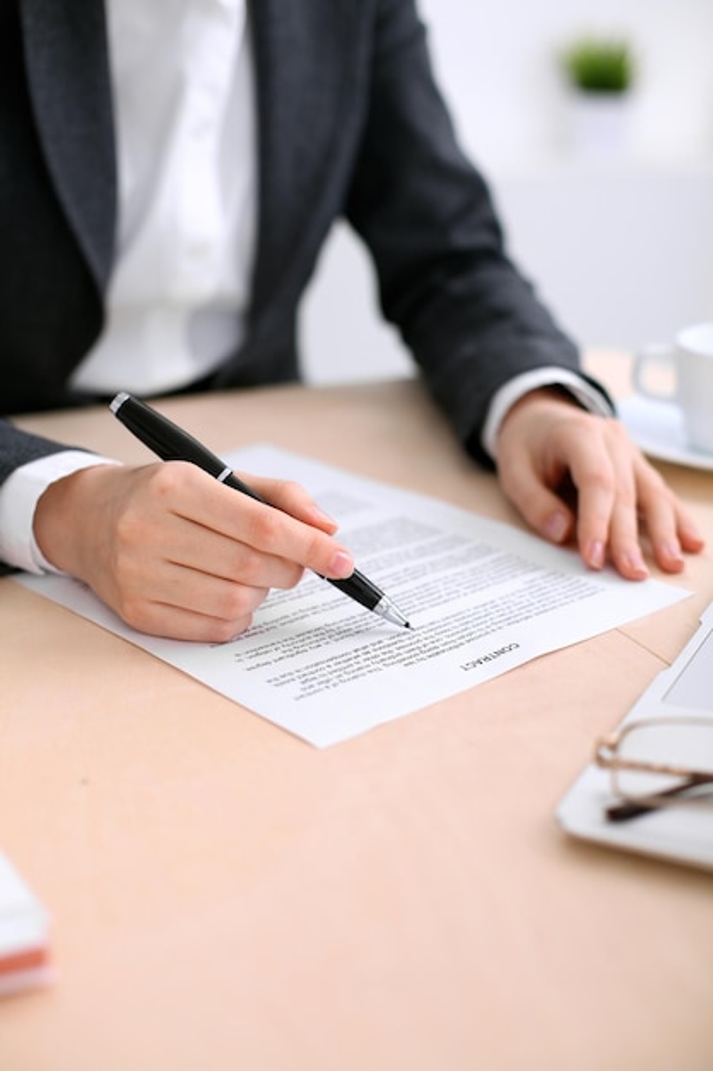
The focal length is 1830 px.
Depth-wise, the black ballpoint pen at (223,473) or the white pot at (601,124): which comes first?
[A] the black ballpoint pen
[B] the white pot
A

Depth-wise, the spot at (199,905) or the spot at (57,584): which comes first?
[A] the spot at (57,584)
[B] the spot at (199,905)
B

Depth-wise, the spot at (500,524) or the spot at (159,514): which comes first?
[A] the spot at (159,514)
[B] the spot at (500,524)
A

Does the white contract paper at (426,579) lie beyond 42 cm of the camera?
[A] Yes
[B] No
A

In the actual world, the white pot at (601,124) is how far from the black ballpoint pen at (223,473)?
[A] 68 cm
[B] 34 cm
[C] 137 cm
C

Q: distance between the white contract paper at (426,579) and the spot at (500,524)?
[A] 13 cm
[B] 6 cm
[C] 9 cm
C

